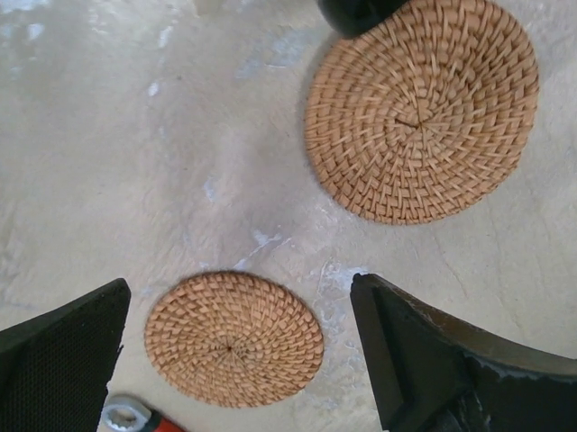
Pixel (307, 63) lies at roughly 163 mm from the camera.
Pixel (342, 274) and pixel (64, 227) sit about 151 mm from each other.
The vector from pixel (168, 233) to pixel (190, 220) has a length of 15 mm.
